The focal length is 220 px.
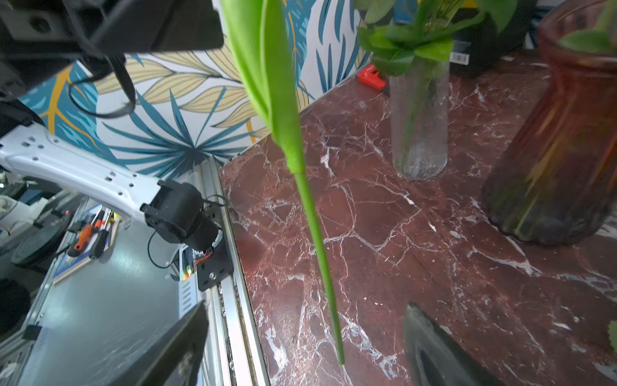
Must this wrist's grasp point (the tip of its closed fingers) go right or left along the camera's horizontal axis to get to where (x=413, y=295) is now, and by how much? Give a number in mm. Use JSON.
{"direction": "right", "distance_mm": 142}

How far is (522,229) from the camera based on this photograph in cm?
24.7

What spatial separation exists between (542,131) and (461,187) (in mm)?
155

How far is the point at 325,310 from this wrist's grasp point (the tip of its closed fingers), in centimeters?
24.4

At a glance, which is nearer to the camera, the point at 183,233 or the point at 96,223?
the point at 183,233

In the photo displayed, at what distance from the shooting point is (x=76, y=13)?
85 mm

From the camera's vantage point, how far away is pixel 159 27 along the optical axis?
9.9 cm

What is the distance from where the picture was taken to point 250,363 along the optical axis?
30.7 centimetres

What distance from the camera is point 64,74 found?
0.47 metres

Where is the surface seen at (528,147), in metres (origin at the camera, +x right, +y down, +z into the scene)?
(0.218, -0.038, 0.209)

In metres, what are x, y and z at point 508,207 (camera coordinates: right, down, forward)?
(0.237, 0.019, 0.249)

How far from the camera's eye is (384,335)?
0.878 feet

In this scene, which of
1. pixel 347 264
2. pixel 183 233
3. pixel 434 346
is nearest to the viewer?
pixel 434 346

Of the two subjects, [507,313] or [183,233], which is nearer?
[507,313]

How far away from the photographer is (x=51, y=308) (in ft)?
1.80

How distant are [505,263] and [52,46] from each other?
0.42 metres

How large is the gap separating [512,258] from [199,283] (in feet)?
1.59

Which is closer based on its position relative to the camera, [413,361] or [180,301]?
[413,361]

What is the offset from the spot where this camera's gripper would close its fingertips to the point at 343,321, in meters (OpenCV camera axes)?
(0.054, 0.115, 0.198)

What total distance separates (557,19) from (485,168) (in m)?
0.22

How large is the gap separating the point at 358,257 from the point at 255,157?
39.2 cm

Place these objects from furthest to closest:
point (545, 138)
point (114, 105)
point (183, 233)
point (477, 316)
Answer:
point (114, 105) → point (183, 233) → point (477, 316) → point (545, 138)

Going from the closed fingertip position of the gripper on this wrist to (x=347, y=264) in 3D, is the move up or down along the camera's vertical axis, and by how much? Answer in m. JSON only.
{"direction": "down", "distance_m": 0.057}

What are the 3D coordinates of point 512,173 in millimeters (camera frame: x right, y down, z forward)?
(226, -17, 233)

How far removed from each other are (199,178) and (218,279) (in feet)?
1.15

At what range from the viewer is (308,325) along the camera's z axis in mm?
307

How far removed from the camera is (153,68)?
1.718 feet
